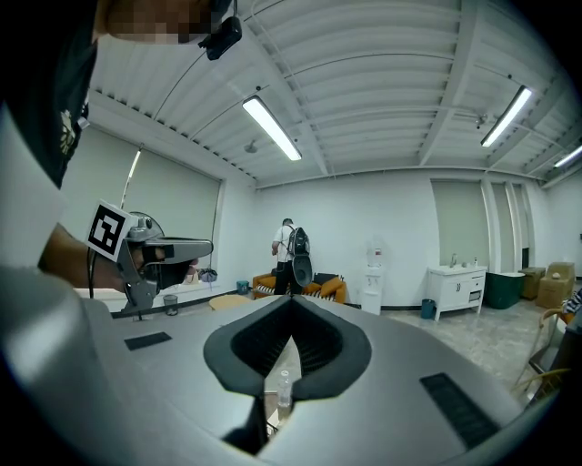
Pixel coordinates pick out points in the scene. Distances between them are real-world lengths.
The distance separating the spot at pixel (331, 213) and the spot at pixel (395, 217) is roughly 129 cm.
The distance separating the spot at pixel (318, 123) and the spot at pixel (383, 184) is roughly 176 cm.
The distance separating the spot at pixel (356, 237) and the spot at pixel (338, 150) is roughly 170 cm.
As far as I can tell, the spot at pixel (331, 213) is 287 cm from the camera.
